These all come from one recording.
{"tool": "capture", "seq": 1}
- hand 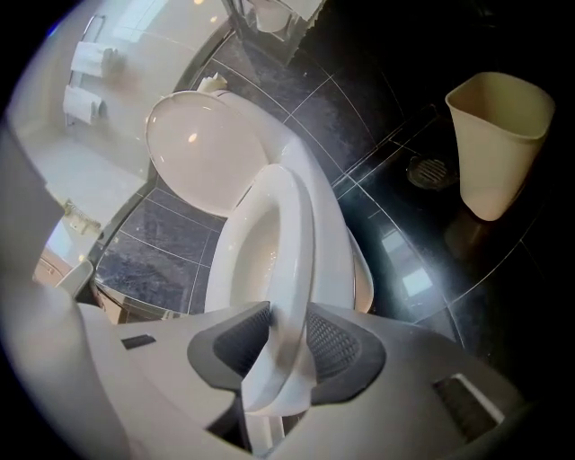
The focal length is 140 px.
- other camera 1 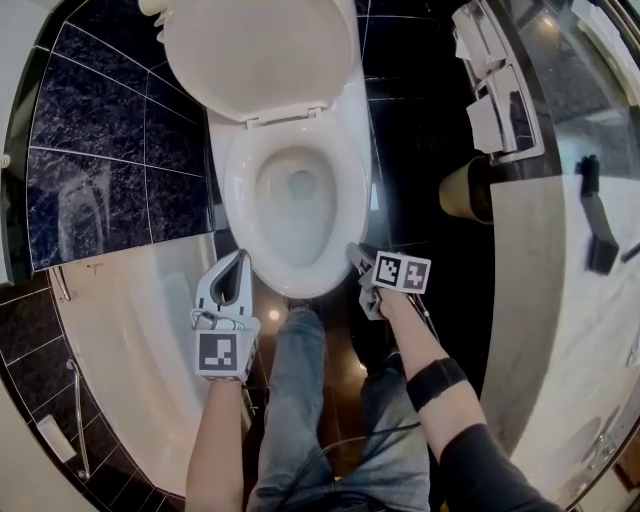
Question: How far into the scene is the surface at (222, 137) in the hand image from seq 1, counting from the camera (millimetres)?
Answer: The distance between the lens and the surface at (222, 137) in the hand image from seq 1 is 301 mm.

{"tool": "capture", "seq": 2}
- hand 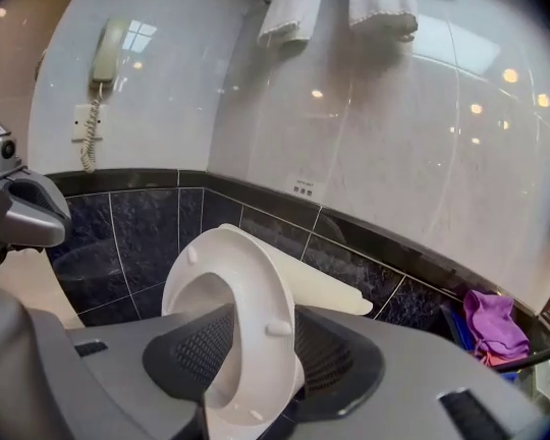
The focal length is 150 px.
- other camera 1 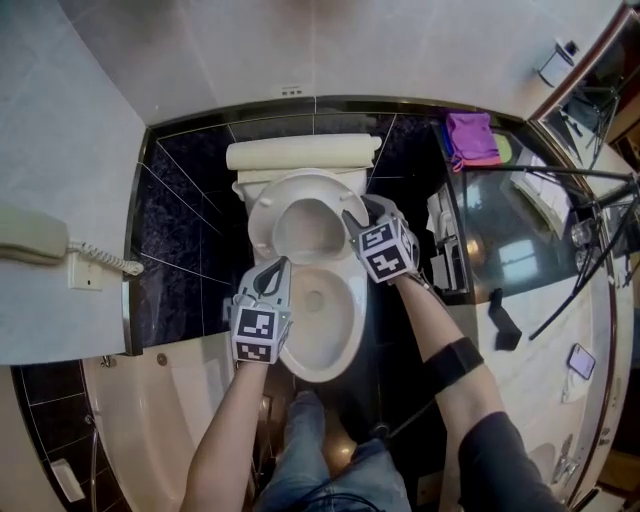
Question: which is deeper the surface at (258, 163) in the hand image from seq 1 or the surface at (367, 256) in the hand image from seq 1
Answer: Ranking the surface at (258, 163) in the hand image from seq 1 and the surface at (367, 256) in the hand image from seq 1 by depth, the farther comes out as the surface at (367, 256) in the hand image from seq 1.

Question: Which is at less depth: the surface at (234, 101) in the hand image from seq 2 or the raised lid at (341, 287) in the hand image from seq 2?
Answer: Between the surface at (234, 101) in the hand image from seq 2 and the raised lid at (341, 287) in the hand image from seq 2, the lens is nearest to the raised lid at (341, 287) in the hand image from seq 2.

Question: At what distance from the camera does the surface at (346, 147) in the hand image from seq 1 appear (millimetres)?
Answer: The distance between the camera and the surface at (346, 147) in the hand image from seq 1 comes out to 564 mm.

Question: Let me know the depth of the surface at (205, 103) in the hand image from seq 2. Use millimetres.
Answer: The surface at (205, 103) in the hand image from seq 2 has a depth from the camera of 442 mm.

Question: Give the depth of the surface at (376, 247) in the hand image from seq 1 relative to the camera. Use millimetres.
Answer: The distance from the camera to the surface at (376, 247) in the hand image from seq 1 is 431 mm.

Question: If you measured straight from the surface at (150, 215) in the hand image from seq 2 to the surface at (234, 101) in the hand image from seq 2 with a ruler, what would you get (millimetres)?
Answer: Taking depth into account, the surface at (150, 215) in the hand image from seq 2 and the surface at (234, 101) in the hand image from seq 2 are 475 mm apart.

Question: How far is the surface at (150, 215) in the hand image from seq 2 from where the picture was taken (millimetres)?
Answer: Along the camera's viewing axis, the surface at (150, 215) in the hand image from seq 2 is 428 mm out.

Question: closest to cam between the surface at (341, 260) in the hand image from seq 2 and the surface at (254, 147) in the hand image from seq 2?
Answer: Of the surface at (341, 260) in the hand image from seq 2 and the surface at (254, 147) in the hand image from seq 2, the one in front from the camera's view is the surface at (341, 260) in the hand image from seq 2.

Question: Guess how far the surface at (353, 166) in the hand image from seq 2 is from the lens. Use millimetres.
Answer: Along the camera's viewing axis, the surface at (353, 166) in the hand image from seq 2 is 293 mm out.

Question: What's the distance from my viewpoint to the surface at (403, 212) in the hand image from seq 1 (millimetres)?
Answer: The scene depth at the surface at (403, 212) in the hand image from seq 1 is 390 mm.

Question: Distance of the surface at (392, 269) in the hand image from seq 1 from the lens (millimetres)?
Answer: The surface at (392, 269) in the hand image from seq 1 is at a depth of 365 mm.

